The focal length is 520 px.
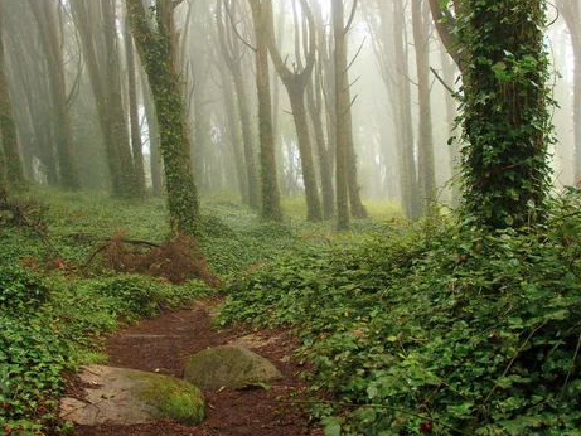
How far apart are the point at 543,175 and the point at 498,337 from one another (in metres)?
2.26

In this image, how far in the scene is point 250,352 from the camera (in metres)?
5.08

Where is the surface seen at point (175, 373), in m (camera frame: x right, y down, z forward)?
(-1.18, 1.60, 5.33)

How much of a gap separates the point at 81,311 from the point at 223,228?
741 centimetres

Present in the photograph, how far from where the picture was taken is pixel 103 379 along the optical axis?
4.50 m

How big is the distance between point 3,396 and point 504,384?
3195 millimetres

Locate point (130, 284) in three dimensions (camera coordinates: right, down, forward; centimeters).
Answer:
(-256, 106, 819)

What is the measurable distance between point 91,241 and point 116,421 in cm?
812

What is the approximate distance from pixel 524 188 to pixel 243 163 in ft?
80.1

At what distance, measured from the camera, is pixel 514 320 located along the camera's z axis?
321 cm

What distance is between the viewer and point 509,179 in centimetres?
495

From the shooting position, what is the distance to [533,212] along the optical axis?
16.0ft

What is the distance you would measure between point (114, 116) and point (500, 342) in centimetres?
1808

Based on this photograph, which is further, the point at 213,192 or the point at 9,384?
the point at 213,192

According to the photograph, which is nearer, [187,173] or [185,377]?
[185,377]

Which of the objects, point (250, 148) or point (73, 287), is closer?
point (73, 287)

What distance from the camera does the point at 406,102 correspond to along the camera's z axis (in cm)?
2482

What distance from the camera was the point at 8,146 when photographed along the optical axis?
17296 mm

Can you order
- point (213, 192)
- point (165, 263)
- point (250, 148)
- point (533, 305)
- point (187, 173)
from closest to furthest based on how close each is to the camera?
1. point (533, 305)
2. point (165, 263)
3. point (187, 173)
4. point (250, 148)
5. point (213, 192)

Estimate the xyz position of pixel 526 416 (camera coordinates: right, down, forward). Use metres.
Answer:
(1.22, 1.03, 2.78)

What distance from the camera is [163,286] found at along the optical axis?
28.7ft

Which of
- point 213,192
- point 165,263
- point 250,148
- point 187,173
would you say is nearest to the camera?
point 165,263

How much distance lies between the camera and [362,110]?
56.5 m
